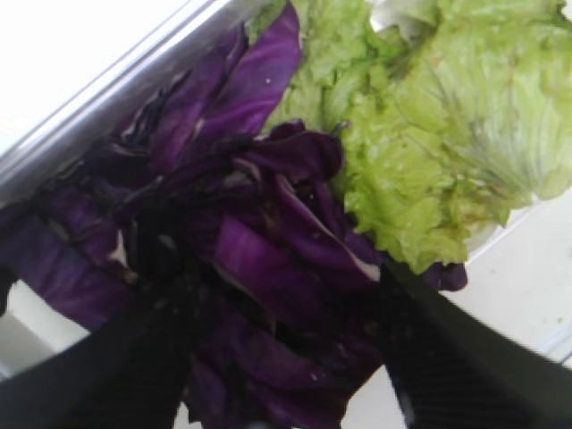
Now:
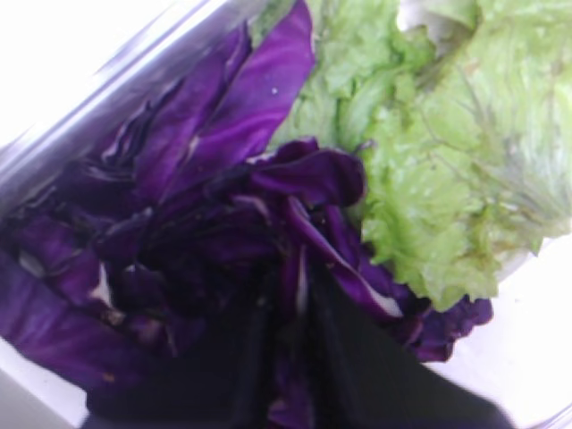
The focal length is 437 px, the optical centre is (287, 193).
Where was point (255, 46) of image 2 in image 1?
[251, 43]
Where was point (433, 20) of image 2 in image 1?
[404, 21]
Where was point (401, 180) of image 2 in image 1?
[376, 155]
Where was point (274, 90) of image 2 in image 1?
[268, 80]
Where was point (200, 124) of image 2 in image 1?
[205, 108]
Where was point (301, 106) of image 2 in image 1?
[291, 94]
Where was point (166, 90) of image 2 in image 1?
[176, 80]
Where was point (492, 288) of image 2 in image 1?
[462, 253]
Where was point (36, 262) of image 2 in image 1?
[62, 229]
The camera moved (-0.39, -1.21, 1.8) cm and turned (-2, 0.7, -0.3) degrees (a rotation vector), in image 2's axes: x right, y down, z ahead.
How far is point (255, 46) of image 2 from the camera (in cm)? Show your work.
Same point in image 1: (251, 43)
Lens distortion: small
Without the rotation = (251, 43) rotated by (2, -0.7, 0.3) degrees = (246, 25)
Shift in y = 25 - 46 = -21 px
Pixels from centre = 25 - 193 = -168 px
Depth = (focal length × move down - pixels from centre × move ahead) / shift = (437 × (-1.21) - (-168) × 1.8) / (-21) = (-528.77 - (-302.4)) / (-21) = -226.37 / (-21) = 10.8 cm
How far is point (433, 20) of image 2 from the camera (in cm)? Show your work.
Same point in image 1: (404, 21)
Lens distortion: small
Without the rotation = (404, 21) rotated by (2, -0.7, 0.3) degrees = (401, 4)
Shift in x = 401 - 433 = -32 px
Pixels from centre = 401 - 287 = 114 px
Depth = (focal length × move right - pixels from centre × move ahead) / shift = (437 × (-0.39) - 114 × 1.8) / (-32) = (-170.43 - 205.2) / (-32) = -375.63 / (-32) = 11.7 cm
